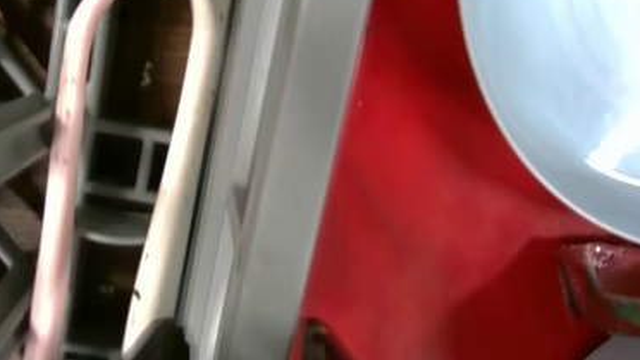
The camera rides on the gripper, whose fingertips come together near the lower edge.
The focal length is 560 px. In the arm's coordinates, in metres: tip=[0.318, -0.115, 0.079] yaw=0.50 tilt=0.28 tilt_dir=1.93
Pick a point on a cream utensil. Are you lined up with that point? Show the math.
Cream utensil: pixel (193, 97)
Where the gripper would land: (237, 347)
Gap right in the picture ≈ -0.010 m
Gap up in the picture ≈ 0.038 m
Picture right, in the arm's axes = (cos(yaw), sin(yaw)) = (cos(0.50), sin(0.50)) = (0.878, 0.479)
Picture up, in the arm's axes = (-sin(yaw), cos(yaw)) = (-0.479, 0.878)
Move = gap right × picture right + gap up × picture up = -0.010 × (0.878, 0.479) + 0.038 × (-0.479, 0.878) = (-0.027, 0.029) m
Goal = tip + move = (0.318, -0.115) + (-0.027, 0.029) = (0.291, -0.086) m
Distance to move = √((-0.027)² + 0.029²) = 0.040 m
Lined up (within 0.02 m)? 0.040 ≥ 0.02, so no
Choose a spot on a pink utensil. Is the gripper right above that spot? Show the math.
Pink utensil: pixel (74, 97)
Where the gripper would land: (237, 347)
Gap right in the picture ≈ -0.038 m
Gap up in the picture ≈ 0.038 m
Picture right, in the arm's axes = (cos(yaw), sin(yaw)) = (cos(0.50), sin(0.50)) = (0.878, 0.479)
Picture up, in the arm's axes = (-sin(yaw), cos(yaw)) = (-0.479, 0.878)
Move = gap right × picture right + gap up × picture up = -0.038 × (0.878, 0.479) + 0.038 × (-0.479, 0.878) = (-0.052, 0.015) m
Goal = tip + move = (0.318, -0.115) + (-0.052, 0.015) = (0.266, -0.100) m
Distance to move = √((-0.052)² + 0.015²) = 0.054 m
Lined up (within 0.02 m)? 0.054 ≥ 0.02, so no
